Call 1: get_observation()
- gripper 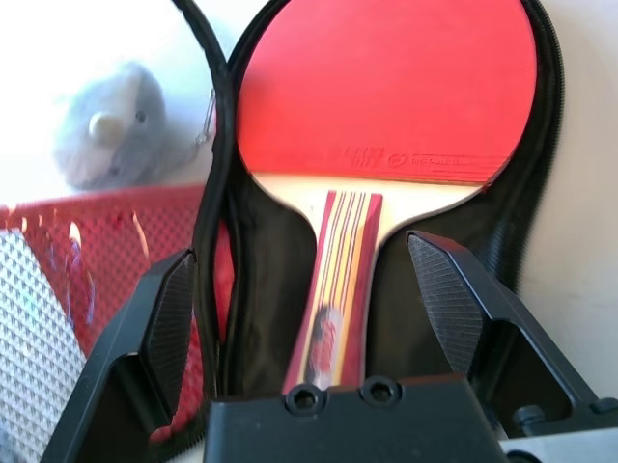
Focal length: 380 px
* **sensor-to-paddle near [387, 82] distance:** 19.0 cm.
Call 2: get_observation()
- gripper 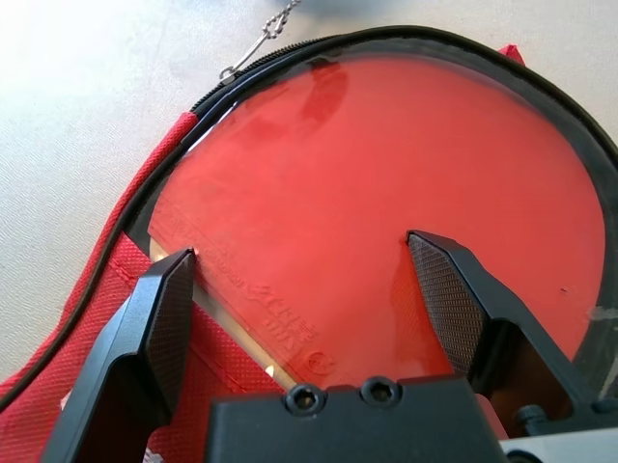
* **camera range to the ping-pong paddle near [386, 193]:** 13.5 cm.
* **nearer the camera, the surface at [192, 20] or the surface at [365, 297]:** The surface at [365, 297].
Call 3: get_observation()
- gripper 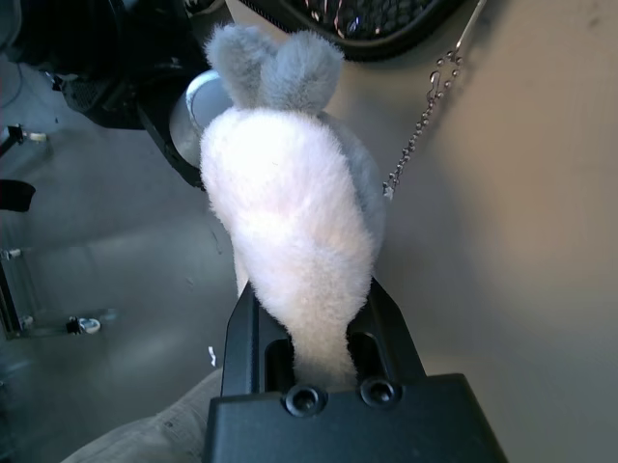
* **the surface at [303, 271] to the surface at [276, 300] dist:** 0.9 cm.
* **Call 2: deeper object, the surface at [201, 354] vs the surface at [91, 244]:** The surface at [91, 244].
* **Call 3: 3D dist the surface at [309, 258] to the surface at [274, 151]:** 2.2 cm.
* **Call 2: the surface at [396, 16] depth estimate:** 17.3 cm.
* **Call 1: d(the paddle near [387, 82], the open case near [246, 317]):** 13.7 cm.
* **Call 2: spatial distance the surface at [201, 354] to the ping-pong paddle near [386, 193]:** 8.1 cm.
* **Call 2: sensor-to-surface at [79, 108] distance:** 15.3 cm.
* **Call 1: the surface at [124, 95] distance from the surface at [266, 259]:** 10.4 cm.
